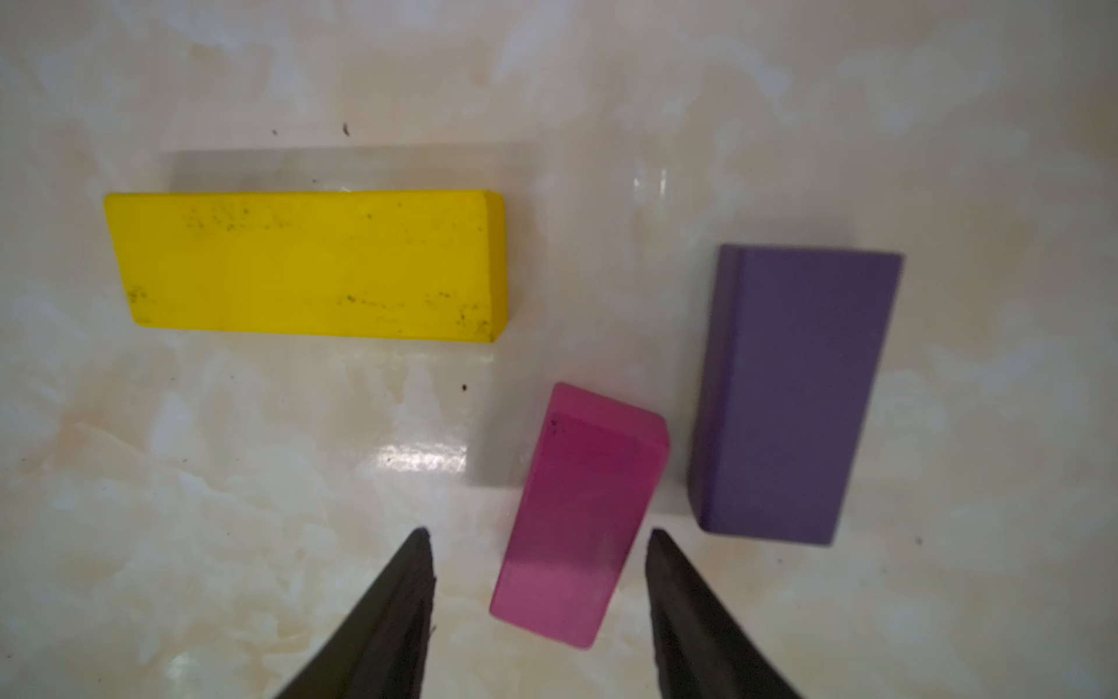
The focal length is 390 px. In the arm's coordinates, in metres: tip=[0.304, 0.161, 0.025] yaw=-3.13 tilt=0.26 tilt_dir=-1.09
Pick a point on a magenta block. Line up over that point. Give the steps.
Magenta block: at (580, 509)
Going straight down, the gripper lands at: (551, 558)
Offset right in the image ≈ 0.006 m
Offset up in the image ≈ 0.013 m
Image right, in the arm's axes = (cos(yaw), sin(yaw)) = (cos(-3.13), sin(-3.13)) = (-1.000, -0.012)
Image up, in the arm's axes = (-sin(yaw), cos(yaw)) = (0.012, -1.000)
Move = offset right · image right + offset up · image up = 0.006 · (-1.000, -0.012) + 0.013 · (0.012, -1.000) = (-0.006, -0.013) m
Goal = tip + move = (0.304, 0.161) + (-0.006, -0.013) = (0.298, 0.148) m
Length of the move = √((-0.006)² + (-0.013)²) = 0.014 m
Already lined up (within 0.02 m)? 0.014 < 0.02, so yes
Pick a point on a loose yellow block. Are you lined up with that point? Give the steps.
Loose yellow block: at (309, 266)
Going straight down, the gripper lands at: (551, 558)
Offset right in the image ≈ -0.056 m
Offset up in the image ≈ 0.065 m
Image right, in the arm's axes = (cos(yaw), sin(yaw)) = (cos(-3.13), sin(-3.13)) = (-1.000, -0.012)
Image up, in the arm's axes = (-sin(yaw), cos(yaw)) = (0.012, -1.000)
Move = offset right · image right + offset up · image up = -0.056 · (-1.000, -0.012) + 0.065 · (0.012, -1.000) = (0.057, -0.064) m
Goal = tip + move = (0.304, 0.161) + (0.057, -0.064) = (0.361, 0.097) m
Length of the move = √(0.057² + (-0.064)²) = 0.086 m
Lined up (within 0.02 m)? 0.086 ≥ 0.02, so no
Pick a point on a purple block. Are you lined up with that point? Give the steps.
Purple block: at (786, 387)
Going straight down, the gripper lands at: (551, 558)
Offset right in the image ≈ 0.048 m
Offset up in the image ≈ 0.042 m
Image right, in the arm's axes = (cos(yaw), sin(yaw)) = (cos(-3.13), sin(-3.13)) = (-1.000, -0.012)
Image up, in the arm's axes = (-sin(yaw), cos(yaw)) = (0.012, -1.000)
Move = offset right · image right + offset up · image up = 0.048 · (-1.000, -0.012) + 0.042 · (0.012, -1.000) = (-0.047, -0.043) m
Goal = tip + move = (0.304, 0.161) + (-0.047, -0.043) = (0.257, 0.118) m
Length of the move = √((-0.047)² + (-0.043)²) = 0.064 m
Lined up (within 0.02 m)? 0.064 ≥ 0.02, so no
